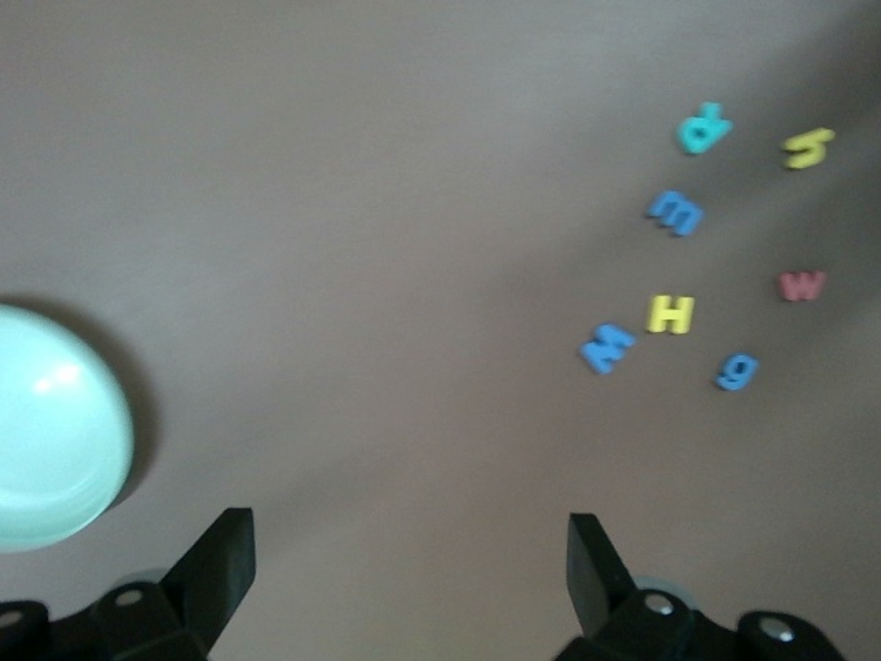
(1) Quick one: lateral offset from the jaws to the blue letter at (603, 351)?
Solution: Right 14.3 centimeters.
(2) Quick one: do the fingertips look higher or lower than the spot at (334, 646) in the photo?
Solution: Higher.
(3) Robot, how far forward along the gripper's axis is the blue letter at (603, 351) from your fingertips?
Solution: 28.8 centimeters.
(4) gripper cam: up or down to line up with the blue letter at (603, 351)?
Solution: Up.
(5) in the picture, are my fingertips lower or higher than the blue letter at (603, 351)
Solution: Lower.
